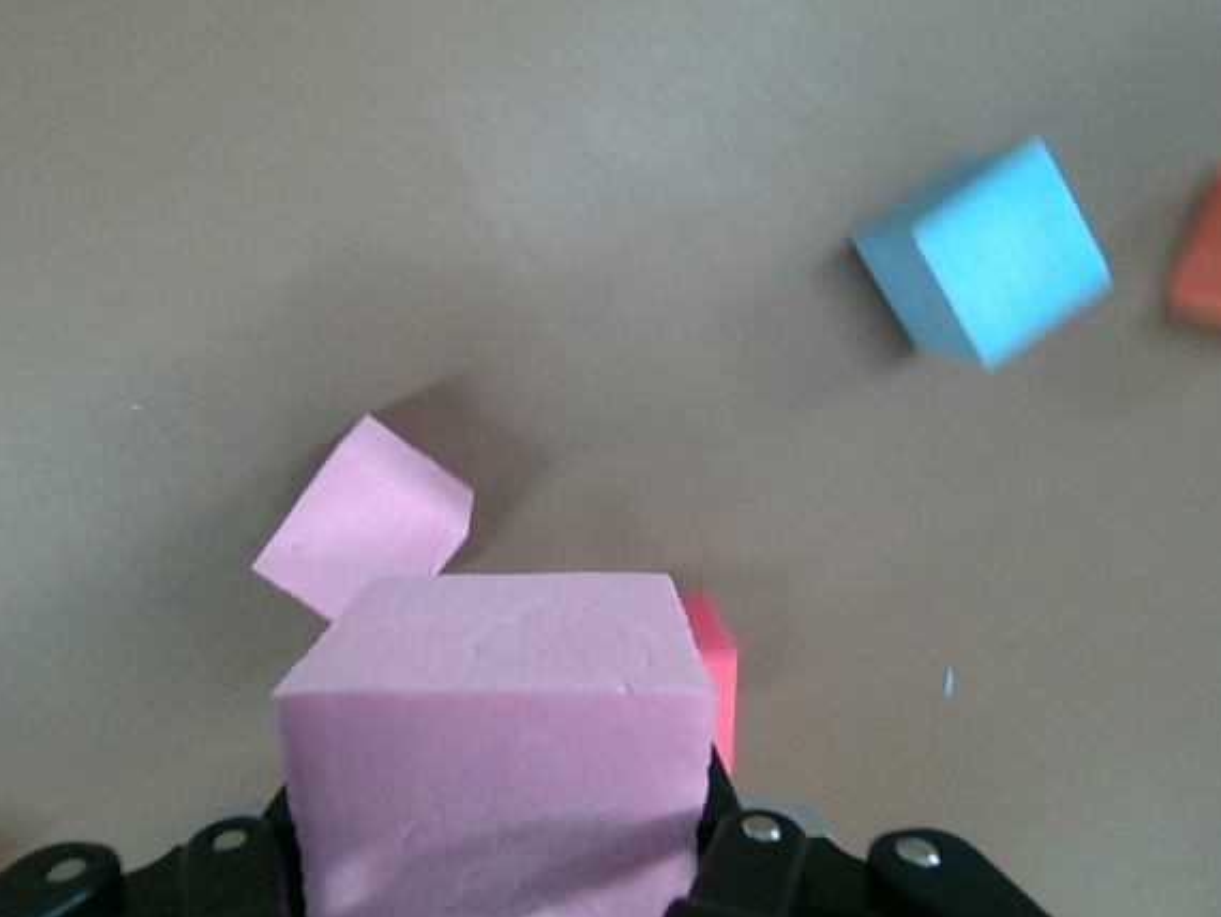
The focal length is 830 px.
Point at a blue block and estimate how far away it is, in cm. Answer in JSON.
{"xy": [986, 260], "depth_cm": 31.2}
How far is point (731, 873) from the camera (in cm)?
10.2
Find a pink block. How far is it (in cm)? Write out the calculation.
Pixel: (495, 738)
Edge pixels: (285, 765), (705, 765)
Apparent size = 705 − 285 = 420 px
Real size ≈ 6.0 cm
Depth = focal length × real size ÷ apparent size = 830 × 6.0 ÷ 420 = 11.9 cm
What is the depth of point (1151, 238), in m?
0.372
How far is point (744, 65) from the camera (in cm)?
34.3
